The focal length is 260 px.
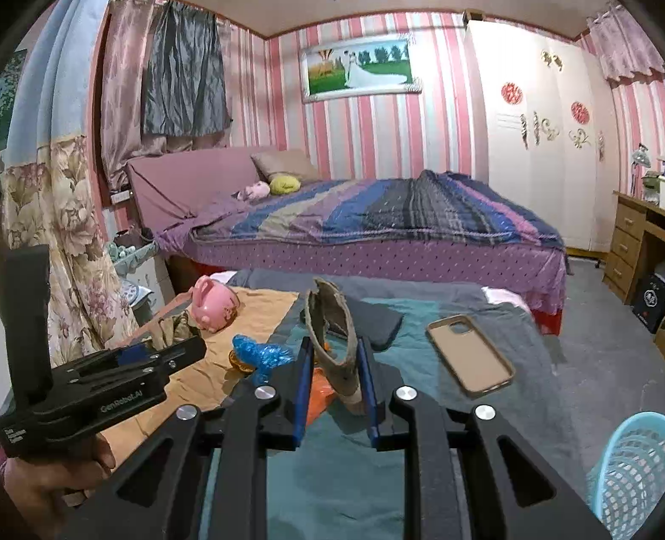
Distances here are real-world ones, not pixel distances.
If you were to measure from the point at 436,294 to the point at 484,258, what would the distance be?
1.645 ft

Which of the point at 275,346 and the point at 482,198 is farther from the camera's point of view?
the point at 482,198

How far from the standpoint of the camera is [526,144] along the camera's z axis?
1.554 meters

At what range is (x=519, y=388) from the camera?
0.752 feet

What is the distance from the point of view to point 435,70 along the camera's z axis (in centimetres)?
199.6

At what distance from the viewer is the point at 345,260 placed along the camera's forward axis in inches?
38.85

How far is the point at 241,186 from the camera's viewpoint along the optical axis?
225.6 cm

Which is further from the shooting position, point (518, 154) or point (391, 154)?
point (391, 154)

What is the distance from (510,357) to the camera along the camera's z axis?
276 mm

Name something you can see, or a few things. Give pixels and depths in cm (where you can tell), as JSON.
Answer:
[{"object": "light blue mesh basket", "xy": [635, 468]}, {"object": "wooden desk", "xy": [635, 238]}, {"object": "brown paper wad", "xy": [172, 327], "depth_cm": 17.2}]

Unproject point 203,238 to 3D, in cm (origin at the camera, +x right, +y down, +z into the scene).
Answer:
(-66.2, -16.6, 122.3)

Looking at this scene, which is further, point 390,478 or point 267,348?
point 267,348

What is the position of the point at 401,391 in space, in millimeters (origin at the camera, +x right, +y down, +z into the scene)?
(22, 39, 76)

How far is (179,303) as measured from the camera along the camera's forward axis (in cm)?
50.7

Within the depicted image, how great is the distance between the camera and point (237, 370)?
1.082 feet

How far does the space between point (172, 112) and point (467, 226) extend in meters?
1.992

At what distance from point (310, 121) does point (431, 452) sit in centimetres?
317.8

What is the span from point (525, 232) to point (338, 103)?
2523mm
